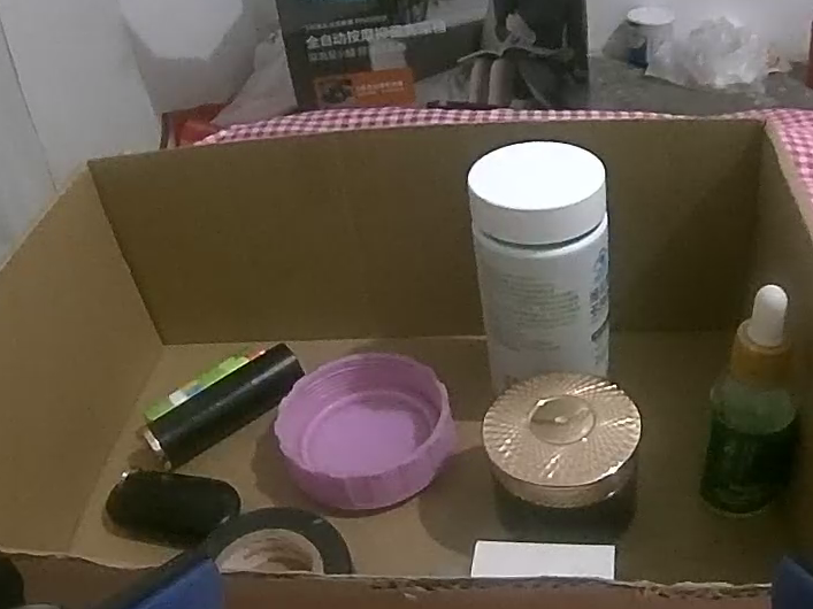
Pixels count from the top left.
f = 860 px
1. Which half of the photo, left or right, would you crop off to get rid of the white cylindrical bottle at [536, 195]? Return JSON.
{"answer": "right"}
2. Sliding the white cylindrical bottle at [536, 195] straight sideways out of the frame, which way is the longer trip, left or right? Return JSON.
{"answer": "left"}
